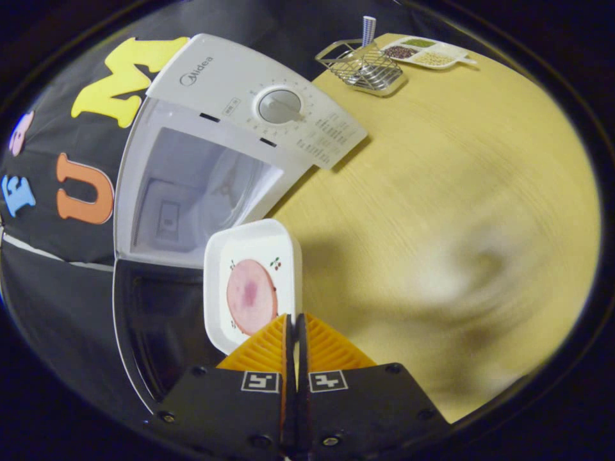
Question: What's the depth to pixel <383, 131>? Report lengths in centimetres. Format: JSON
Answer: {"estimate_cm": 22.8}

Question: Could you estimate how far pixel <446, 267> is from the camera? Report lengths in centimetres. Format: JSON
Answer: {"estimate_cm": 16.1}

Question: Between pixel <250, 121> and pixel <422, 246>, how far is it? Report lengths in centimetres. Format: JSON
Answer: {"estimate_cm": 21.4}

